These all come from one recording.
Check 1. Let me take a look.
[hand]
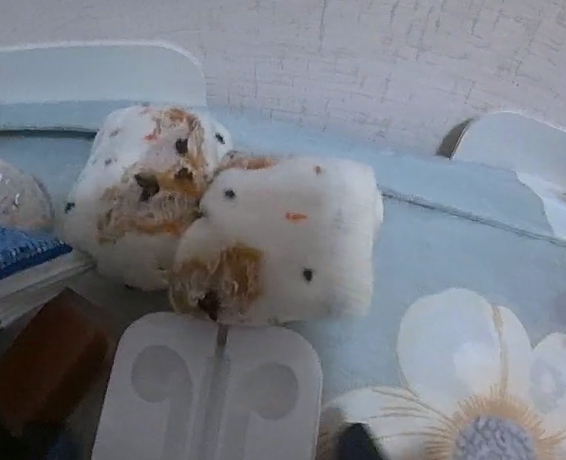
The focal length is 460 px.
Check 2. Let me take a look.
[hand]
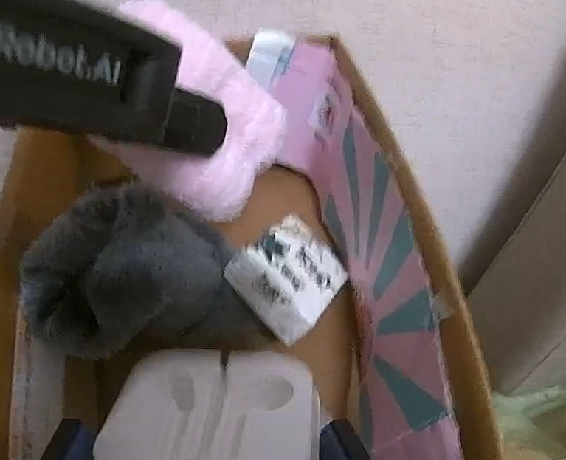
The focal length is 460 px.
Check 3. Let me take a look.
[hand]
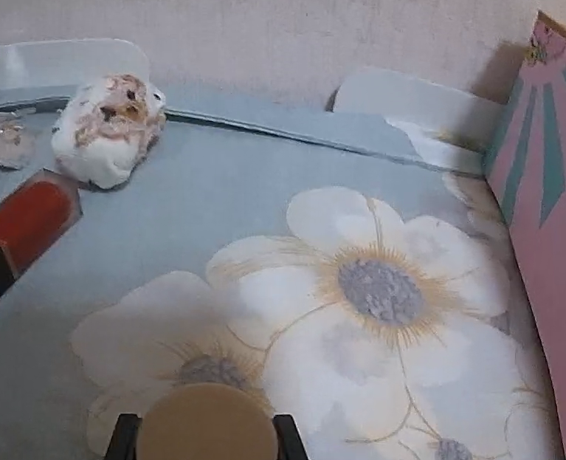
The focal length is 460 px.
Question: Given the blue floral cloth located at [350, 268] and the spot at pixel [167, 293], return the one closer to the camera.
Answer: spot at pixel [167, 293]

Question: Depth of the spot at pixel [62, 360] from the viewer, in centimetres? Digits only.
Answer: 13.3

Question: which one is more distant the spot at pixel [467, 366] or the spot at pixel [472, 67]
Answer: spot at pixel [472, 67]

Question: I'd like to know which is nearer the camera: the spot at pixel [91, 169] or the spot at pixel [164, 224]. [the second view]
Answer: spot at pixel [164, 224]

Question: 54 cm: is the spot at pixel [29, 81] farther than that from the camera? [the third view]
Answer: No.

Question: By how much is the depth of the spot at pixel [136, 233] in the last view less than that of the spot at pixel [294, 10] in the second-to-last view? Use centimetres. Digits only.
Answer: 5.3

